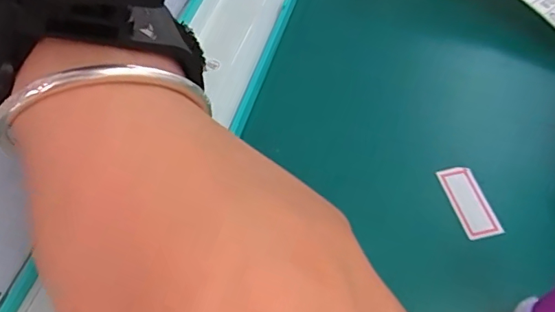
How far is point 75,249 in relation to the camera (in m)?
0.12

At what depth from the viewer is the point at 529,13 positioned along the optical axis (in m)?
0.26

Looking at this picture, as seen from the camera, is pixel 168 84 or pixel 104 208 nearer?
pixel 104 208

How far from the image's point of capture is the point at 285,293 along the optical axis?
10.3 cm

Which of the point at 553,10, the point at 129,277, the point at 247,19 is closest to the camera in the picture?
the point at 129,277

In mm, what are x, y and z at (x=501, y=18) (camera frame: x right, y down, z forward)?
(130, -80, 277)

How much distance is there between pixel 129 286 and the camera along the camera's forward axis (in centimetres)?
10.9

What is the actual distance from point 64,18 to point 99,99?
2.4 centimetres

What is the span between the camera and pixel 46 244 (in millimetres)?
124

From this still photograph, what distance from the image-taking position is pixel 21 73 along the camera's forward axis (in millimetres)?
142

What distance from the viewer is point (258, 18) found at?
13.33 inches

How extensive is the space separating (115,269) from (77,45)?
69 millimetres

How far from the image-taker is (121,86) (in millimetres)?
136

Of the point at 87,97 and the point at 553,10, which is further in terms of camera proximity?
the point at 553,10

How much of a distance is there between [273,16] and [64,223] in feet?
0.81

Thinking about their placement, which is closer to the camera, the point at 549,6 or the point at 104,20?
the point at 104,20

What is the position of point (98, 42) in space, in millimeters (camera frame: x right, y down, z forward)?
(-53, -34, 142)

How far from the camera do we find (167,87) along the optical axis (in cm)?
14.5

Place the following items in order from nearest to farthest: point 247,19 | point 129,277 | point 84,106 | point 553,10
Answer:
point 129,277, point 84,106, point 553,10, point 247,19

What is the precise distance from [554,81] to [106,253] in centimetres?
25.3

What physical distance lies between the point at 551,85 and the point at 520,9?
4.5 centimetres

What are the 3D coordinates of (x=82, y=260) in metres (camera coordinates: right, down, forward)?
(-0.048, 0.026, 0.117)

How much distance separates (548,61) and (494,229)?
0.12m
